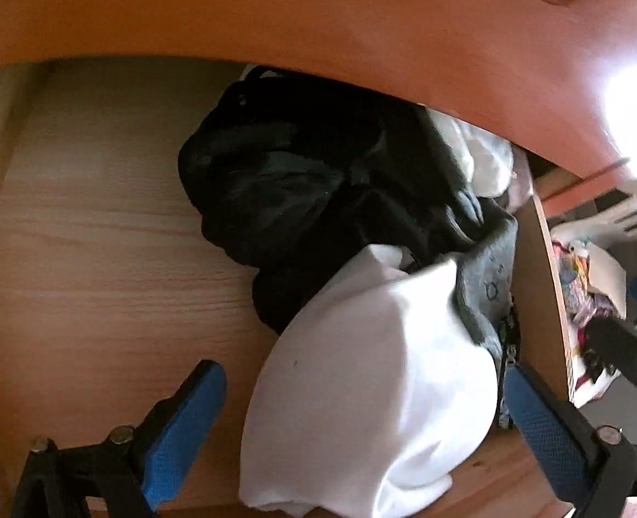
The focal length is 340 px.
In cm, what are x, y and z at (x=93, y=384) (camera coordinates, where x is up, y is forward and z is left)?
(-6.1, 13.6, 11.8)

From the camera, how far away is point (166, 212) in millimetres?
175

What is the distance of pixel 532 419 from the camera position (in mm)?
76

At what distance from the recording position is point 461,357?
129mm

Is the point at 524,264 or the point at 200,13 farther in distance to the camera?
the point at 524,264

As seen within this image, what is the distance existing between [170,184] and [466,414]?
19.3cm

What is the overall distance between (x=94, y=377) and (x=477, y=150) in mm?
234

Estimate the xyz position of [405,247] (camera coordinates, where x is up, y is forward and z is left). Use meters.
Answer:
(0.005, 0.147, -0.039)

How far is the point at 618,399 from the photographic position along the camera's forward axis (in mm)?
618

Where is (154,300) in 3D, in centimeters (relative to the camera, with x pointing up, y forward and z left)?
(-2.1, 16.2, 8.7)

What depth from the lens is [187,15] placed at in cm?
7.6

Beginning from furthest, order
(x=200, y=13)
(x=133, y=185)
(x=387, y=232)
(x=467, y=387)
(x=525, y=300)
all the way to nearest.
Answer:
(x=525, y=300) > (x=133, y=185) > (x=387, y=232) > (x=467, y=387) > (x=200, y=13)

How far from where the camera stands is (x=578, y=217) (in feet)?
1.81

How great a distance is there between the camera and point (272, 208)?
0.14 meters

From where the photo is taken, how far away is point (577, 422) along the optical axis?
61 mm

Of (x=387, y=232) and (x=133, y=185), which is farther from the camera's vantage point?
(x=133, y=185)

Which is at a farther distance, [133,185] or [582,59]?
[133,185]

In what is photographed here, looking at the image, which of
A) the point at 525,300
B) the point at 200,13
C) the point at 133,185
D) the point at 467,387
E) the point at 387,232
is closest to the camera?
the point at 200,13

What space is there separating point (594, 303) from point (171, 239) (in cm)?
85.9

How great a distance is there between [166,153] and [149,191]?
27 mm

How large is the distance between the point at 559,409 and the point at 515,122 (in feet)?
0.42

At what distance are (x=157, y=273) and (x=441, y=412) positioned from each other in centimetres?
15.1

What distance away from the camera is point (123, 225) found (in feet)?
0.54
